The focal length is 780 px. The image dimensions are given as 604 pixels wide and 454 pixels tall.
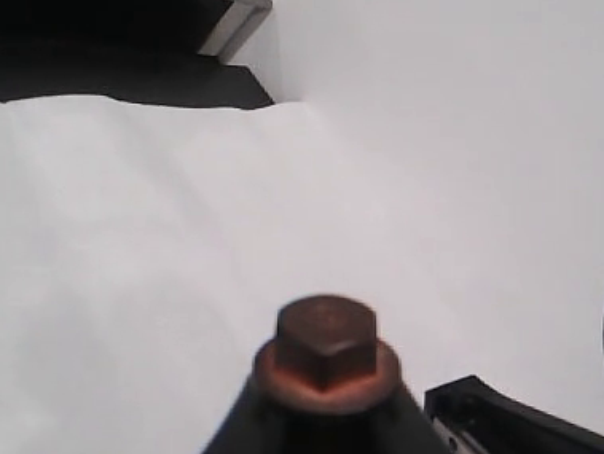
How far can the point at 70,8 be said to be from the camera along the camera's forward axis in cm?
61.8

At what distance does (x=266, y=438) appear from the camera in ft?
0.306

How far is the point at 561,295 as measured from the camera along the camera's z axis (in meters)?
0.681

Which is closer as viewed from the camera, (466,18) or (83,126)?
(83,126)

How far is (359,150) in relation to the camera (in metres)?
0.770

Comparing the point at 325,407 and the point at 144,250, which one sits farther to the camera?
the point at 144,250

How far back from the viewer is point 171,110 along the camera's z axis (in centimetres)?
65.1

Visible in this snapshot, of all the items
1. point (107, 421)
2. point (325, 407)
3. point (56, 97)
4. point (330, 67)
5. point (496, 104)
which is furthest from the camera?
point (330, 67)

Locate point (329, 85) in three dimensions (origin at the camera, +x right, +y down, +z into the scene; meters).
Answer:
(0.027, -0.142, 0.781)

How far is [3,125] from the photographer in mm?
505

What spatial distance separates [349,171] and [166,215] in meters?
0.262

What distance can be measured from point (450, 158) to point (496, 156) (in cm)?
4.4

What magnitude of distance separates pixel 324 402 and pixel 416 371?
580 millimetres

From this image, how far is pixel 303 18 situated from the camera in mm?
789

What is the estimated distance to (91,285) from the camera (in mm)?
472

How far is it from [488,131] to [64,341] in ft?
1.385

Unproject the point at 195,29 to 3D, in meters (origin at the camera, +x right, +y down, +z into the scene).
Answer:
(-0.102, -0.189, 0.752)

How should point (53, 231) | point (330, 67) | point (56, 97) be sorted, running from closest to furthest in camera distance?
point (53, 231) < point (56, 97) < point (330, 67)

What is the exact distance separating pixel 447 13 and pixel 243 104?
0.688 feet

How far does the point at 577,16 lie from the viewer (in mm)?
643

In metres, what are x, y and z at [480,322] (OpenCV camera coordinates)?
(0.164, 0.088, 0.724)

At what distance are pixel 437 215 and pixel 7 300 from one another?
0.422m

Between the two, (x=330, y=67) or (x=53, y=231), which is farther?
(x=330, y=67)
